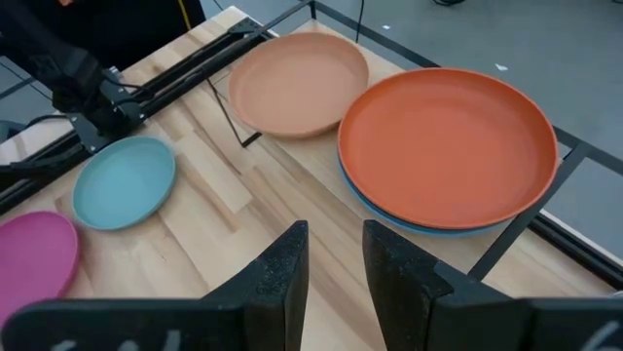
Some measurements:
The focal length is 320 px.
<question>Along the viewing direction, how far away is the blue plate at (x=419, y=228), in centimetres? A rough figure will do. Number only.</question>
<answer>28</answer>
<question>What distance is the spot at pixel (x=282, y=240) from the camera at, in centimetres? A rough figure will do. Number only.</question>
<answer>9</answer>
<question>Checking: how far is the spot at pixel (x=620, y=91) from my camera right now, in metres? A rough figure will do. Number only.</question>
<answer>1.66</answer>
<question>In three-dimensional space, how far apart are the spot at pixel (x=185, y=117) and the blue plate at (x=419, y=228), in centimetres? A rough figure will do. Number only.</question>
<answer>53</answer>
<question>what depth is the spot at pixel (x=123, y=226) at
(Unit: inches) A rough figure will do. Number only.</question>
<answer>20</answer>
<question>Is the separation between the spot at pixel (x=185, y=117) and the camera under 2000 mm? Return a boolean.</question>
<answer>True</answer>
